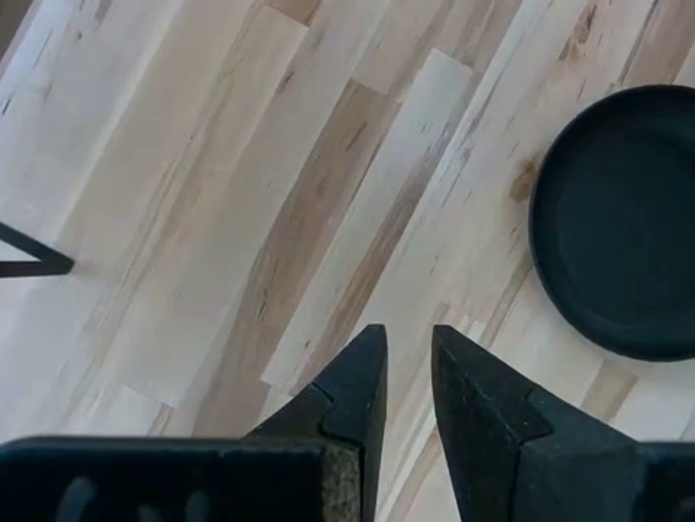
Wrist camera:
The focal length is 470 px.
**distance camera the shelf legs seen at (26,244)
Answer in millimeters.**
350 millimeters

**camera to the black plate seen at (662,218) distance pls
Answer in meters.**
0.342 meters

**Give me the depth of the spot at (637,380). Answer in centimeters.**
34.8 centimeters

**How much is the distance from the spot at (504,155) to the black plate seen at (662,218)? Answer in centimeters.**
12.9 centimeters

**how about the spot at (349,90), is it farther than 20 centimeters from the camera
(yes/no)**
Yes

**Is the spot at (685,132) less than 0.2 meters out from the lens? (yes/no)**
No

